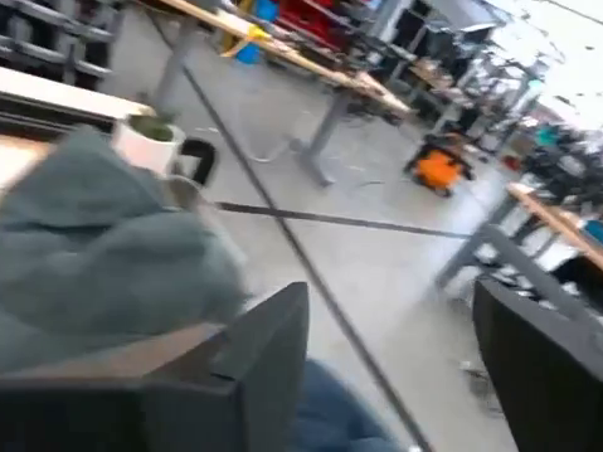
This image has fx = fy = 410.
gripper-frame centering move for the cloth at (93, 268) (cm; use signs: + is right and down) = -18, 6
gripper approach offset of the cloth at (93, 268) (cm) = 14
